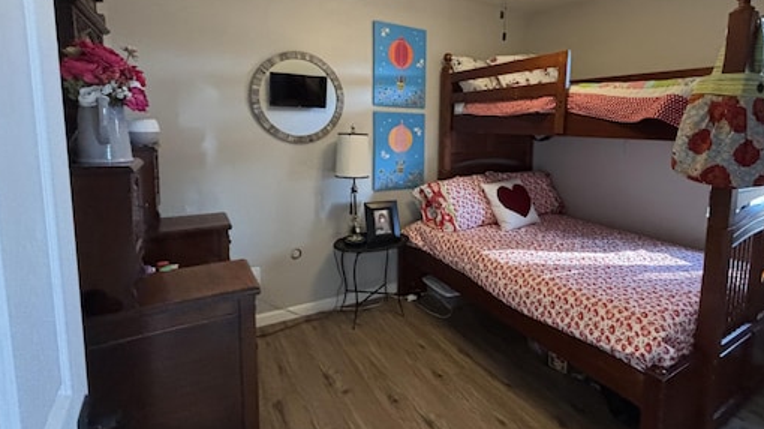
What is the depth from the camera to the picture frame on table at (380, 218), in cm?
290.2
